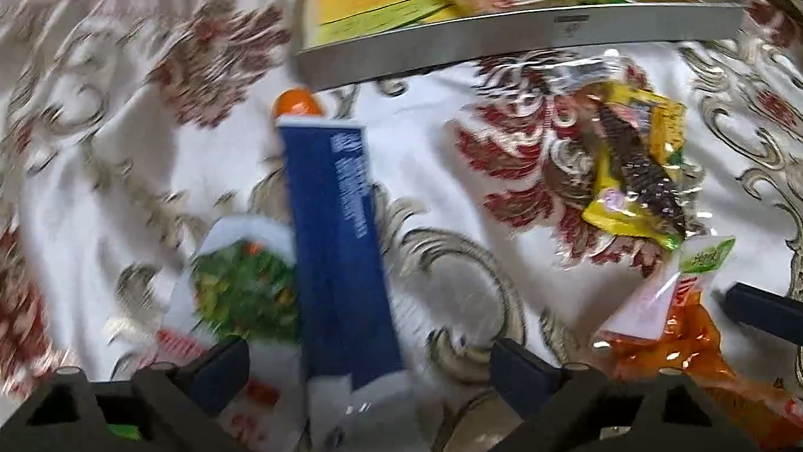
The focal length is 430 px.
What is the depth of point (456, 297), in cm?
17.9
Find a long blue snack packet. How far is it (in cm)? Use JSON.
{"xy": [361, 404], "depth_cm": 15.4}
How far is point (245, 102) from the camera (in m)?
0.286
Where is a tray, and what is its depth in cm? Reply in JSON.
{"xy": [368, 17], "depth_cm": 32.1}
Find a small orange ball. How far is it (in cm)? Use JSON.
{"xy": [297, 101], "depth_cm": 25.4}
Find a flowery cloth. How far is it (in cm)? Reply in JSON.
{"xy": [83, 133], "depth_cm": 23.0}
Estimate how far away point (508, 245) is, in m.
0.190
